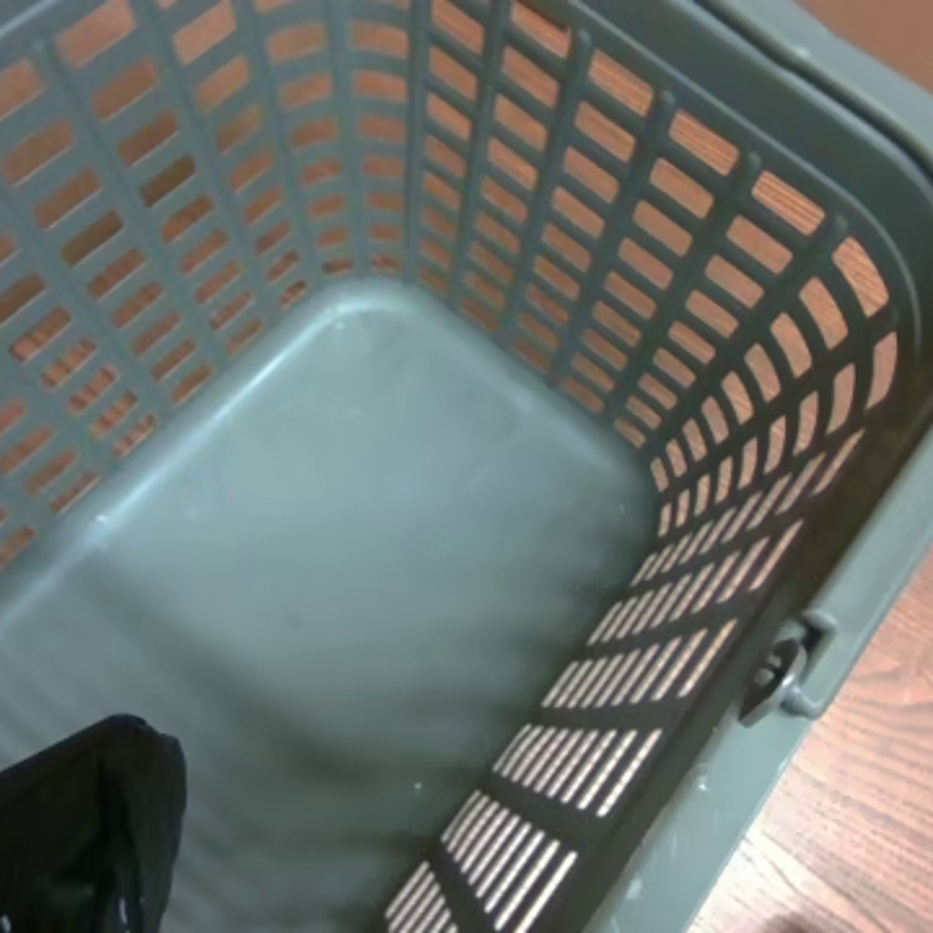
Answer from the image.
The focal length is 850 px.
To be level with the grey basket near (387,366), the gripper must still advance 0.370 metres.
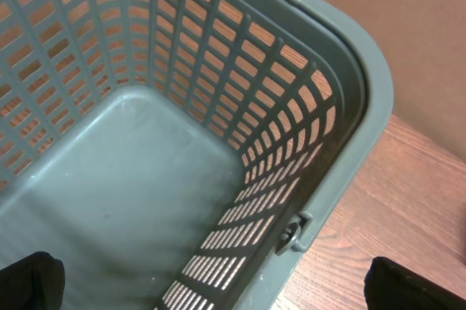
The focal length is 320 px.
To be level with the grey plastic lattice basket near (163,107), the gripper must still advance 0.388 metres.
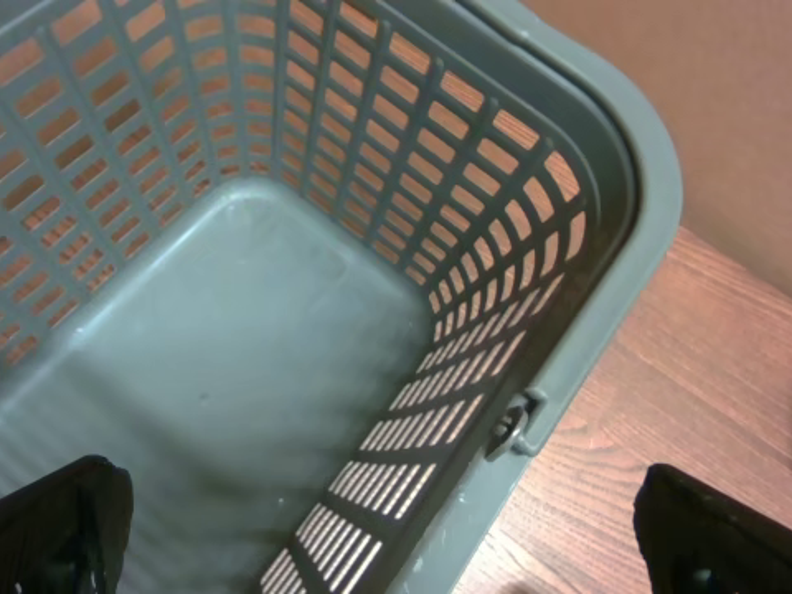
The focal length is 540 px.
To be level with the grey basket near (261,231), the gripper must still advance 0.372 metres.
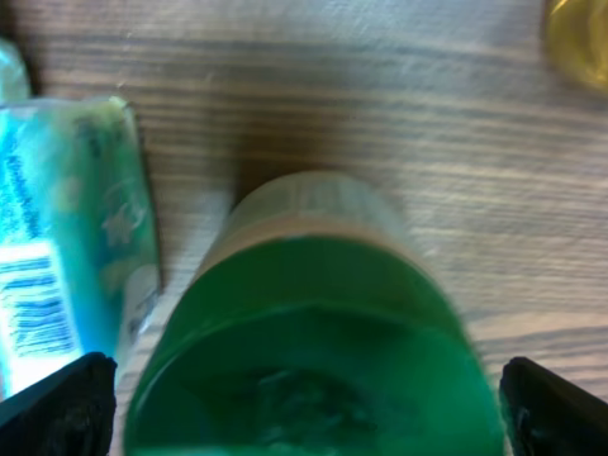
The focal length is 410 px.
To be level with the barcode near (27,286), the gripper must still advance 0.005 metres.
